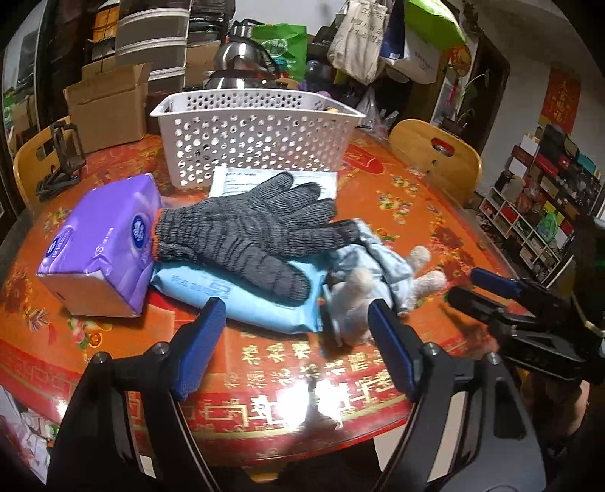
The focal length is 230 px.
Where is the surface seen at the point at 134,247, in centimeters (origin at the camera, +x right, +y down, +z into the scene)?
(-12.7, 0.6, 15.0)

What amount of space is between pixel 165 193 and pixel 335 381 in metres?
0.32

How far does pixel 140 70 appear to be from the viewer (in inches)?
12.92

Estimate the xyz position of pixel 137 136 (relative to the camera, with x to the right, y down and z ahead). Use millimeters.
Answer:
(-393, -253, 435)

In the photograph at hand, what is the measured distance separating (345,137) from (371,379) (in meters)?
0.32

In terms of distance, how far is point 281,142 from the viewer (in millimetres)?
291

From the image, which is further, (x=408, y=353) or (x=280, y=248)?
(x=280, y=248)

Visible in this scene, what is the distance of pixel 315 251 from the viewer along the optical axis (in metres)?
0.20

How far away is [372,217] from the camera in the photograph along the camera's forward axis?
329mm

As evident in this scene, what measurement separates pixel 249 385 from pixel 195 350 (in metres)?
0.10

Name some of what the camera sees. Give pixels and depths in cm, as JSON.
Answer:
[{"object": "grey knitted glove", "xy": [257, 231], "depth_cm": 19.9}, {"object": "flat light-blue plastic packet", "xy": [242, 291], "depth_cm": 17.3}, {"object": "white perforated plastic basket", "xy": [249, 136], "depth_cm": 27.1}, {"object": "white paper sheet", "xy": [235, 179], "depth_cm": 27.3}, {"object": "purple tissue pack", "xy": [101, 242], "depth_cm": 12.0}]

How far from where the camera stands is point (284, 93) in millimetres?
415

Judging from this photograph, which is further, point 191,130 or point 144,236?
point 191,130

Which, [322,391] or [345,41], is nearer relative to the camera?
[322,391]

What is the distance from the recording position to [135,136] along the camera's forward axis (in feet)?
1.42

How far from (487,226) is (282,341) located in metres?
2.91

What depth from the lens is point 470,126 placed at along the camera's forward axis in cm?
167.2

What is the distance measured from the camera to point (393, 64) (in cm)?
65.3
